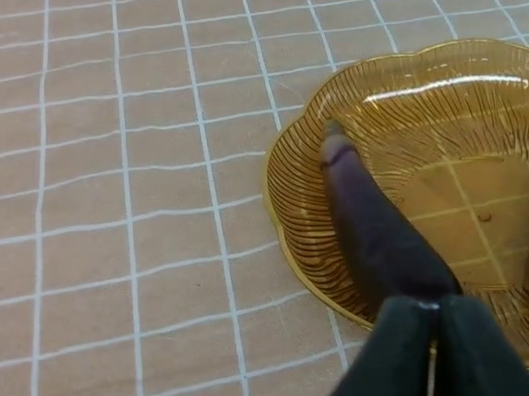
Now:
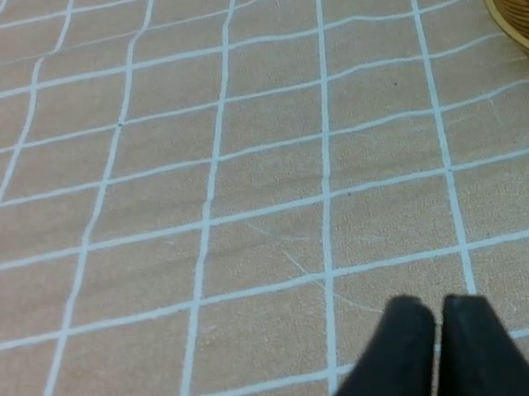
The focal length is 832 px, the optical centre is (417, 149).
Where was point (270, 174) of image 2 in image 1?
[88, 376]
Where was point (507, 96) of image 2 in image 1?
[290, 304]
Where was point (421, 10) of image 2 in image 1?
[220, 206]
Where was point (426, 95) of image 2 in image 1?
[224, 298]
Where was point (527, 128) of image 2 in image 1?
[306, 337]
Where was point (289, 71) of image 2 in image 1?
[101, 265]
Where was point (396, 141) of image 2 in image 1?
[199, 346]
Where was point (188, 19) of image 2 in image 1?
out of view
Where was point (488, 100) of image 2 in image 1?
[276, 307]
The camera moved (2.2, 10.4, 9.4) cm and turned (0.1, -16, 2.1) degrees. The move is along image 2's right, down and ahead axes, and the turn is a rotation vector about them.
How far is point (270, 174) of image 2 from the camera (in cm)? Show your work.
Match in image 1: (88, 376)
Lens distortion: small
Corrected for the turn = (88, 376) rotated by (-0.1, 16, -2.1) degrees = (343, 370)
Disparity in y = 370 - 174 = 196 px
Pixels from centre = 370 - 149 = 221 px
Depth = (focal length · move down - pixels from centre · move ahead) / disparity = (832 · 10.4 - 221 · 9.4) / 196 = (8652.8 - 2077.4) / 196 = 6575.4 / 196 = 33.5 cm
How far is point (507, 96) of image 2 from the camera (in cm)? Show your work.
Match in image 1: (290, 304)
Lens distortion: small
Corrected for the turn = (290, 304) rotated by (-0.1, 16, -2.1) degrees = (530, 305)
Disparity in y = 305 - 96 = 209 px
Pixels from centre = 305 - 149 = 156 px
Depth = (focal length · move down - pixels from centre · move ahead) / disparity = (832 · 10.4 - 156 · 9.4) / 209 = (8652.8 - 1466.4) / 209 = 7186.4 / 209 = 34.4 cm
